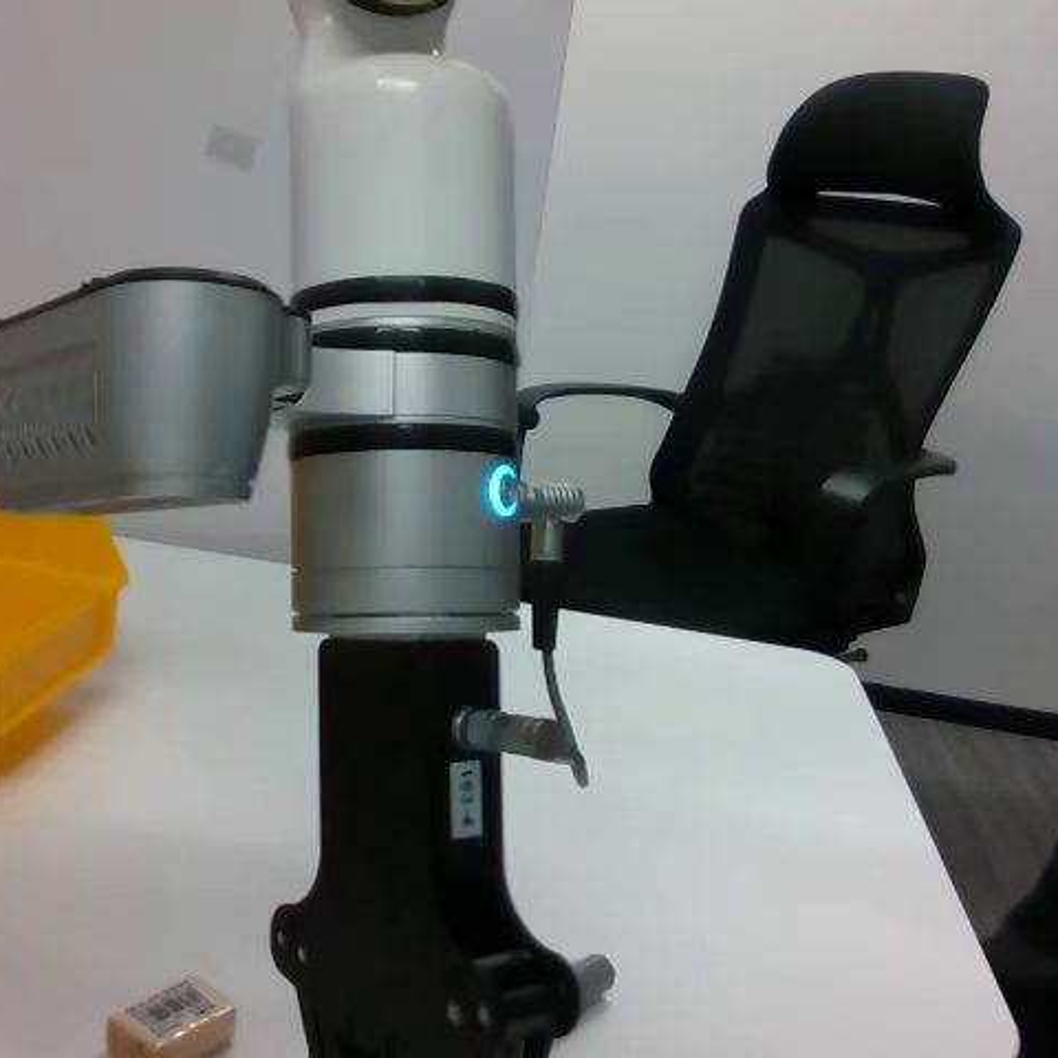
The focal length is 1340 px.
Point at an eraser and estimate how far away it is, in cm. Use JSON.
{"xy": [170, 1017], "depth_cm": 39.2}
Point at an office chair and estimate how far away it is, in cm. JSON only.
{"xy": [816, 397], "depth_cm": 224.2}
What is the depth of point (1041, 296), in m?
2.540
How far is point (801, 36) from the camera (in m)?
2.410
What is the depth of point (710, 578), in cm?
204.5
